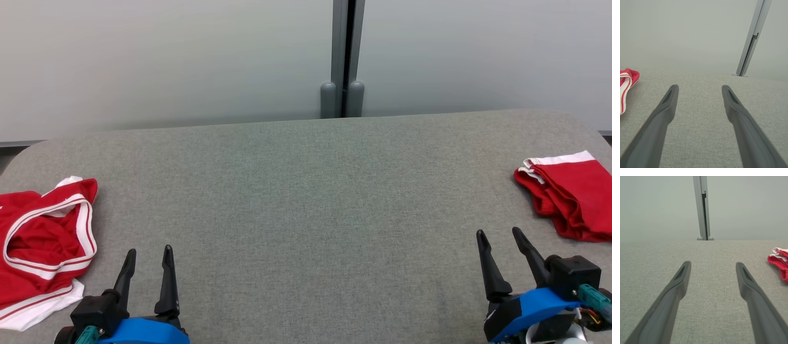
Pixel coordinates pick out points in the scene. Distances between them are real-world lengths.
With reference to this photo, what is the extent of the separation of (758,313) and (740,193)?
24.78 inches

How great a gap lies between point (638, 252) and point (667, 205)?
1.273ft

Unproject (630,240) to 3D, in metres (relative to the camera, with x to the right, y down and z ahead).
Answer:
(-0.528, -0.138, 0.862)

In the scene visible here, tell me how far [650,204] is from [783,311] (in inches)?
30.54

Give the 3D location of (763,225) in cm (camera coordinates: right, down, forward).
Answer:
(33.6, -19.8, 61.6)

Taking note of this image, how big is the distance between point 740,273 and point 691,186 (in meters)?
0.627

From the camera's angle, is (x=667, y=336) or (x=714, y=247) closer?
(x=667, y=336)

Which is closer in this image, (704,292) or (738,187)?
(704,292)

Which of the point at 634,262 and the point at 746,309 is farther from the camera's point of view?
the point at 634,262

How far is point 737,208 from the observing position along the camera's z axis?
1.957 ft

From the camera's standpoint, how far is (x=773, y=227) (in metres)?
0.611

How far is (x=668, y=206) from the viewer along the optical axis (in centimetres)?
66.1

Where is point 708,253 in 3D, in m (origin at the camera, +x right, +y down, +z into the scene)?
(0.014, -0.022, 0.354)

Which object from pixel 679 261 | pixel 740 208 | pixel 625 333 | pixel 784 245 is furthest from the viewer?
pixel 740 208

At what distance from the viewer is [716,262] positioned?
0.309 m

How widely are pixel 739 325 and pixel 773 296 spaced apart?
0.090 meters

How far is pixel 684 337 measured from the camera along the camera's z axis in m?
0.177

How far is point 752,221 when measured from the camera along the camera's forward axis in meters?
0.617

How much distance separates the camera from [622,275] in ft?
1.000

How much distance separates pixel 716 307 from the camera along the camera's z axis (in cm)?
20.7

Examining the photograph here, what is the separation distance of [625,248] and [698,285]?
34.5 centimetres

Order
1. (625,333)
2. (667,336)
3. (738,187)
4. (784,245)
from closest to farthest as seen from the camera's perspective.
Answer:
1. (667,336)
2. (625,333)
3. (784,245)
4. (738,187)

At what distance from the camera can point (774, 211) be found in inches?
22.18
